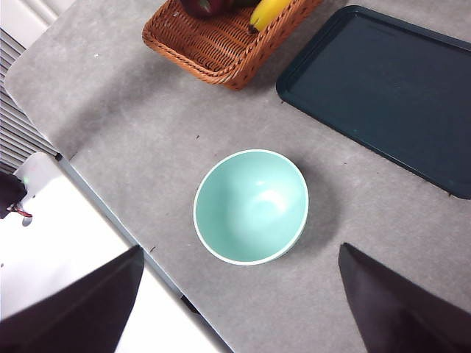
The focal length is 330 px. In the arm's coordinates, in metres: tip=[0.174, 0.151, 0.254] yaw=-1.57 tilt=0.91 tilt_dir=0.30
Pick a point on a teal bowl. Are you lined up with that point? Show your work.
Teal bowl: pixel (252, 198)
Where the gripper would land if it went straight down: (327, 315)
Error right in the image ≈ -0.067 m
Error up in the image ≈ 0.125 m
Image right, in the arm's axes = (cos(yaw), sin(yaw)) = (cos(-1.57), sin(-1.57)) = (0.001, -1.000)
Image up, in the arm's axes = (-sin(yaw), cos(yaw)) = (1.000, 0.001)
Move = error right × image right + error up × image up = -0.067 × (0.001, -1.000) + 0.125 × (1.000, 0.001) = (0.125, 0.067) m
New position = tip + move = (0.174, 0.151) + (0.125, 0.067) = (0.299, 0.218) m
Distance to move = √(0.125² + 0.067²) = 0.142 m
Lined up (within 0.02 m)? 0.142 ≥ 0.02, so no
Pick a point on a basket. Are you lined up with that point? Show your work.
Basket: pixel (215, 48)
Where the gripper would land if it went straight down: (327, 315)
Error right in the image ≈ -0.117 m
Error up in the image ≈ 0.369 m
Image right, in the arm's axes = (cos(yaw), sin(yaw)) = (cos(-1.57), sin(-1.57)) = (0.001, -1.000)
Image up, in the arm's axes = (-sin(yaw), cos(yaw)) = (1.000, 0.001)
Move = error right × image right + error up × image up = -0.117 × (0.001, -1.000) + 0.369 × (1.000, 0.001) = (0.369, 0.117) m
New position = tip + move = (0.174, 0.151) + (0.369, 0.117) = (0.543, 0.268) m
Distance to move = √(0.369² + 0.117²) = 0.387 m
Lined up (within 0.02 m)? 0.387 ≥ 0.02, so no
